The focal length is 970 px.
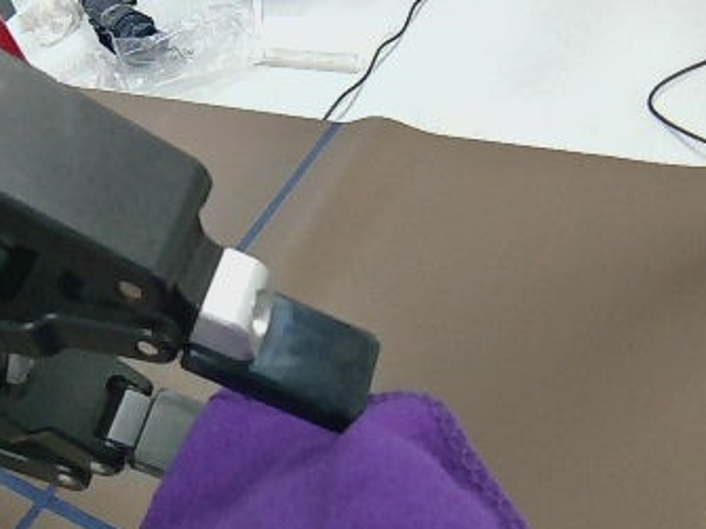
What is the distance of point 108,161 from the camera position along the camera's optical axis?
7.46 inches

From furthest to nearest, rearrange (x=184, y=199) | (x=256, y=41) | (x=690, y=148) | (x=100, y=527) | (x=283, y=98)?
(x=256, y=41) → (x=283, y=98) → (x=690, y=148) → (x=100, y=527) → (x=184, y=199)

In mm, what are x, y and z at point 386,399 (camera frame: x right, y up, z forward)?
(7, -29, 209)

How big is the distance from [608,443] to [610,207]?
191mm

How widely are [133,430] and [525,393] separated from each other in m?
0.38

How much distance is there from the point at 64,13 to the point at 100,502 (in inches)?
36.38

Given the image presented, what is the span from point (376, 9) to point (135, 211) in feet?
3.30

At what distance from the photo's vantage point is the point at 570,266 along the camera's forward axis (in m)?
0.66

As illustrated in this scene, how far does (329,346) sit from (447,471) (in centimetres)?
3.6

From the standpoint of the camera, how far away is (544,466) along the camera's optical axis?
55.8 cm

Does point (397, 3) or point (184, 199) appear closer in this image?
point (184, 199)

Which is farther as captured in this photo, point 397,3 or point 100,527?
point 397,3

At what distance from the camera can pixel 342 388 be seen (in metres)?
0.20

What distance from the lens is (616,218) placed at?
67.6cm

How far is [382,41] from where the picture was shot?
3.601ft

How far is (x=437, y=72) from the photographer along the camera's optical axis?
3.378 ft

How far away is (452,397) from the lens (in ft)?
2.00

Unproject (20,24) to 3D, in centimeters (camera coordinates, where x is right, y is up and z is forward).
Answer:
(-46.8, 33.8, 136.3)

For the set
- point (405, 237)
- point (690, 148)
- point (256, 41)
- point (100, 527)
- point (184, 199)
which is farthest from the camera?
point (256, 41)

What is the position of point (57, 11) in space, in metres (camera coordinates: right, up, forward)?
(-0.415, 0.356, 1.369)

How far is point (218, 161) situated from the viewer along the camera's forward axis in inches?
33.75

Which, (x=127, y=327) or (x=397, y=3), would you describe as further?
(x=397, y=3)

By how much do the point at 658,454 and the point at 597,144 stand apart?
1.324ft
